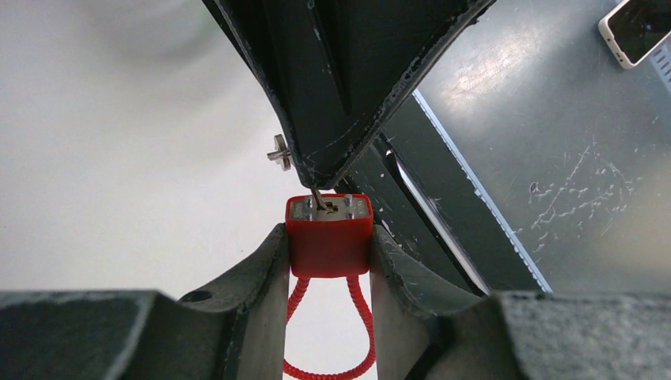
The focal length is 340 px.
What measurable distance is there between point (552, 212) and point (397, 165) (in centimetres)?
22.1

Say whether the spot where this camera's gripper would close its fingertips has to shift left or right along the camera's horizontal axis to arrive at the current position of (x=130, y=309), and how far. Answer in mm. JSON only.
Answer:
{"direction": "left", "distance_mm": 18}

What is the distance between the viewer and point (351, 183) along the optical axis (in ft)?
1.242

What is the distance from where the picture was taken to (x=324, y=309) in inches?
14.50

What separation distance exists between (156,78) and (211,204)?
5.42 inches

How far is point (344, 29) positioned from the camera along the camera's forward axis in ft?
0.275

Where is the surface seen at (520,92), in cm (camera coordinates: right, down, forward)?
(23.3, -12.6, 43.1)

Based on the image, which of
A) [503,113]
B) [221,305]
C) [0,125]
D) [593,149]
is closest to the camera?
[221,305]

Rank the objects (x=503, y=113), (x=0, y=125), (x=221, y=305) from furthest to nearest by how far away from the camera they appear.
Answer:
(x=503, y=113)
(x=0, y=125)
(x=221, y=305)

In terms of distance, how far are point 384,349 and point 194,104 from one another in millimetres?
325

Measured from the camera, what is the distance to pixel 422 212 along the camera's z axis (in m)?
0.397

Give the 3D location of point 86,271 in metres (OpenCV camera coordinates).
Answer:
(-0.237, 0.076, 0.317)

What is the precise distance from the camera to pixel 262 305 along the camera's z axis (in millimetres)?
76

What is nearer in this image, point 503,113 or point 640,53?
point 503,113

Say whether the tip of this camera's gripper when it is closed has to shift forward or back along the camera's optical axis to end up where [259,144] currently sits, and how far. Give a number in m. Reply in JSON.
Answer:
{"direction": "forward", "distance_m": 0.210}

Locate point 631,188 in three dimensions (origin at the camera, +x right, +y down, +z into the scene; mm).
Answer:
(406, -3, 466)

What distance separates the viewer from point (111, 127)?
328 millimetres

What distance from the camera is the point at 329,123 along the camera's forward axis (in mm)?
102

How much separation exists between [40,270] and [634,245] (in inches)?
27.49

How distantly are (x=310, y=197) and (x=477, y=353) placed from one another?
0.098m

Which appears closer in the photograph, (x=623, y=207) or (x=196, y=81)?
(x=196, y=81)

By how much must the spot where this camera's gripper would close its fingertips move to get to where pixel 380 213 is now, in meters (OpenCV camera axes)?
(0.050, 0.008, 0.233)

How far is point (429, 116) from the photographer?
0.401 m

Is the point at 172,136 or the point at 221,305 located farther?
the point at 172,136

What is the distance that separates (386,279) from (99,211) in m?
0.333

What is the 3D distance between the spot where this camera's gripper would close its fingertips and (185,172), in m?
0.247

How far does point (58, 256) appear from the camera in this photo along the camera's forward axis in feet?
1.027
